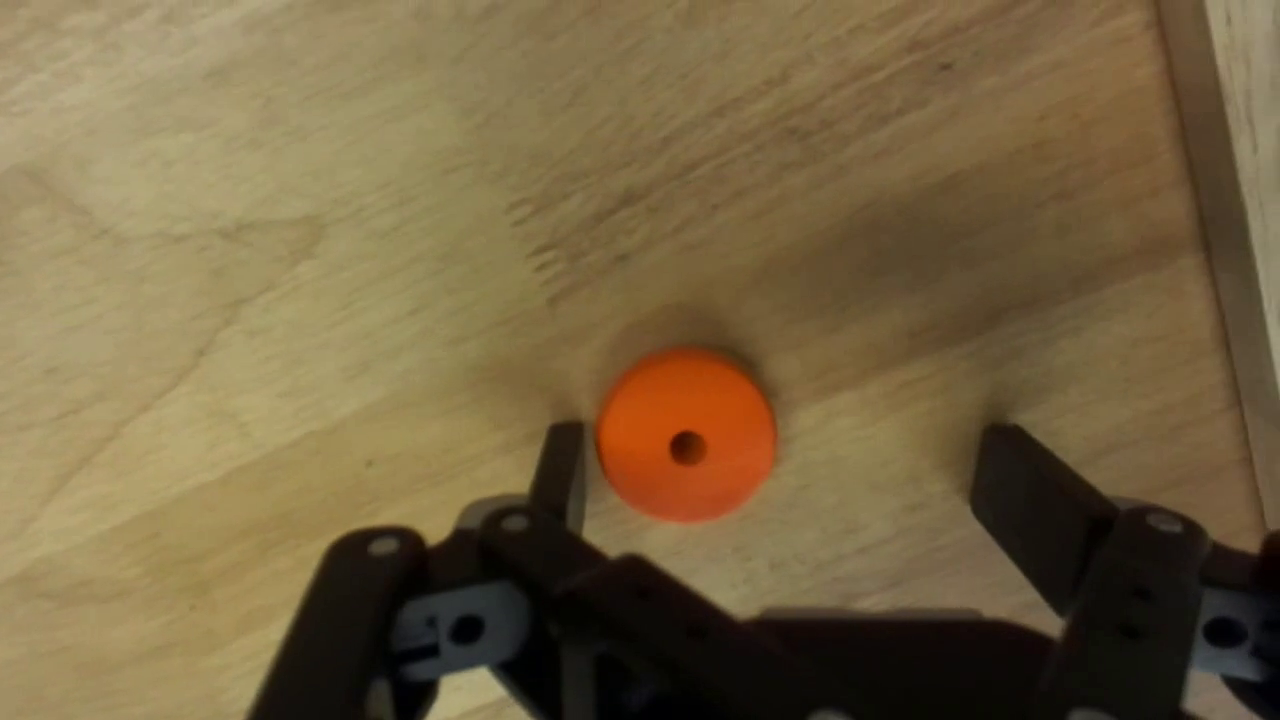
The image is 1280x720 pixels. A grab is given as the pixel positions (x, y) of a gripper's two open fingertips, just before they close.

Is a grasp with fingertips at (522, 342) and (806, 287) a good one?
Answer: No

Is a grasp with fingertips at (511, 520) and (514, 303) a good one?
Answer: No

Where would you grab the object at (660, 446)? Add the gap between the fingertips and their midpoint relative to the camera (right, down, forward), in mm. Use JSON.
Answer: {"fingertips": [[548, 452], [821, 403]], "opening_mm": 58, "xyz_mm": [8, 13, 154]}

